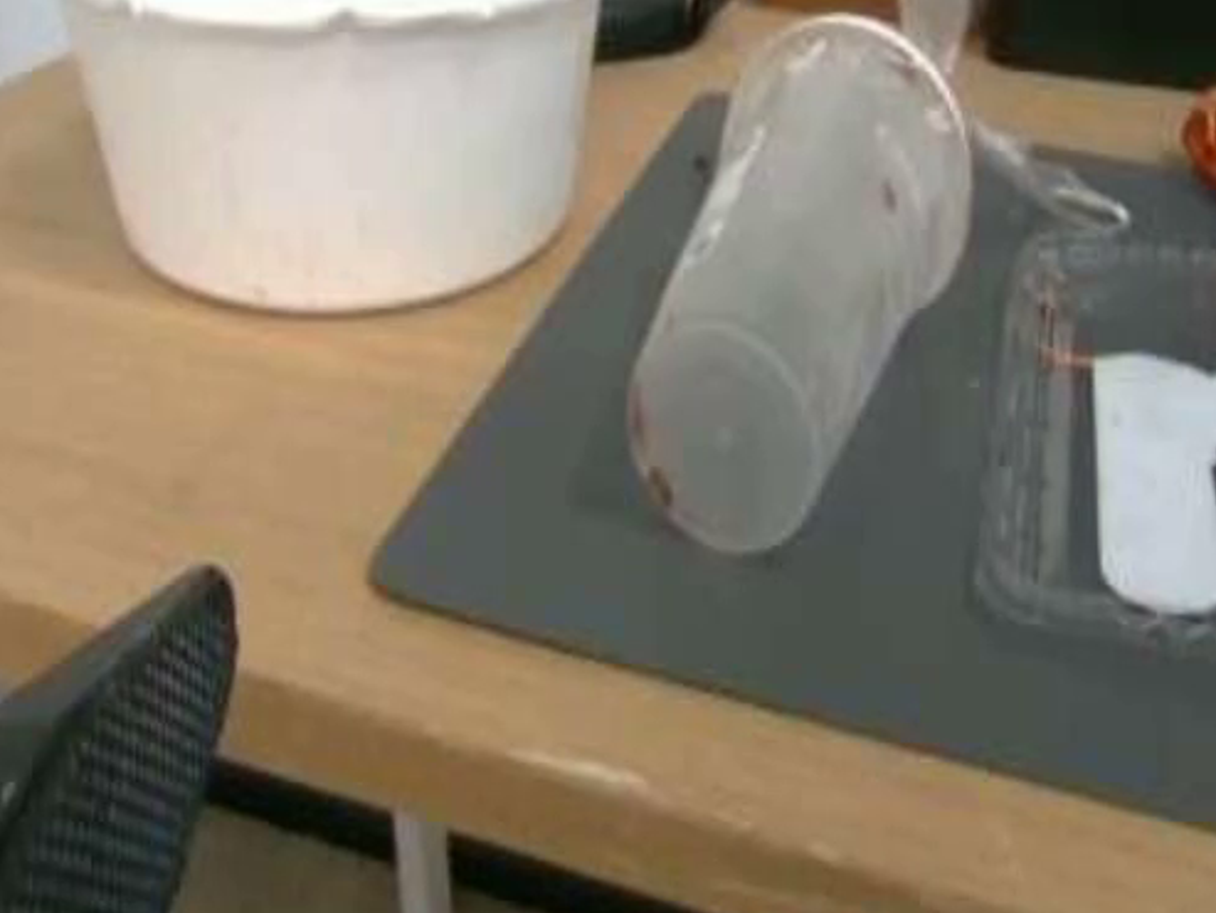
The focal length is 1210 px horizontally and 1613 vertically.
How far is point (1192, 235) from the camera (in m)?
0.53
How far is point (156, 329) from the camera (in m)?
0.43
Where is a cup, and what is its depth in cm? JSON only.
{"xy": [834, 220], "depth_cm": 34.8}
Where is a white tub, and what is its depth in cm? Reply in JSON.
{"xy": [331, 48], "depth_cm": 38.6}
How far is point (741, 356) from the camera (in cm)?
31.4
